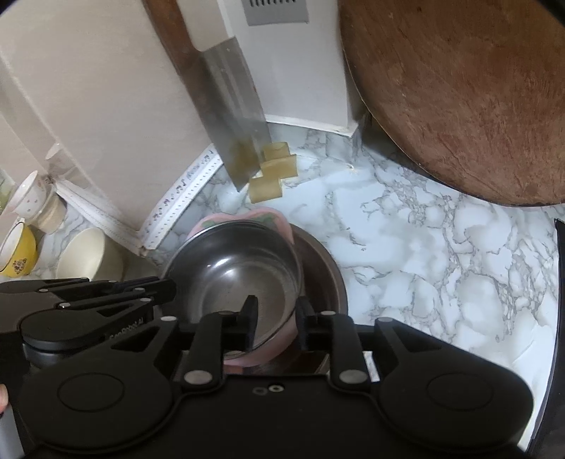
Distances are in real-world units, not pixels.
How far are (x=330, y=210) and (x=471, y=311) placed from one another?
205 millimetres

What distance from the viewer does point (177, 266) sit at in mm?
203

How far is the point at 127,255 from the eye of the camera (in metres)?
0.339

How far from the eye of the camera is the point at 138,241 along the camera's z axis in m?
0.272

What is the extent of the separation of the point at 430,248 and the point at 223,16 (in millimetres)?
371

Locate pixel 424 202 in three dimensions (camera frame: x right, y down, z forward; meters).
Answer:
(0.187, -0.047, 0.295)

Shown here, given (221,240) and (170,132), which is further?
(170,132)

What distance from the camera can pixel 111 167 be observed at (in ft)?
0.674

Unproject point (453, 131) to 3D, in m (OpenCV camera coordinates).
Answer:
(0.195, -0.119, 0.226)

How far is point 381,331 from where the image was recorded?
8.1 cm

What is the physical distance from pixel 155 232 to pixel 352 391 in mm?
272

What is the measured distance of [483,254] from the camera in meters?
0.240

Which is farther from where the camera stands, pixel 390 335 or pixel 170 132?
pixel 170 132

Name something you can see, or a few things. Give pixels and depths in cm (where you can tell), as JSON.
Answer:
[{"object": "pink dish", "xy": [247, 217]}, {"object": "larger bowl", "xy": [325, 275], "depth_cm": 21.1}]

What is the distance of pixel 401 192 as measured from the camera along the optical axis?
30.9 cm

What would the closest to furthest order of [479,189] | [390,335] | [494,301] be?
[390,335] < [494,301] < [479,189]

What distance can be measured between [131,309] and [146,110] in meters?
0.195

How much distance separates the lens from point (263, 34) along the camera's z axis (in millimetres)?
240
